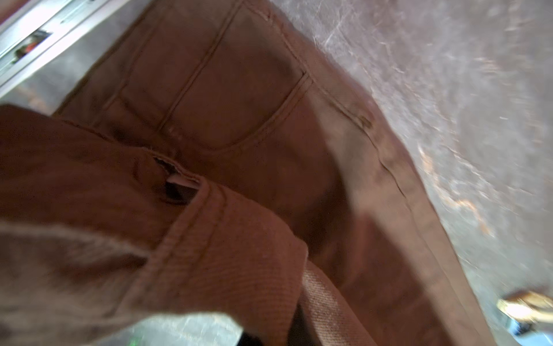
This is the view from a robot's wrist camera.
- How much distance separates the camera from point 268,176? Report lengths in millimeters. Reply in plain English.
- Point 268,176 sits about 173 mm away.
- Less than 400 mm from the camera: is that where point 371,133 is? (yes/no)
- yes
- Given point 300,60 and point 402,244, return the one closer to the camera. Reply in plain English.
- Point 300,60.
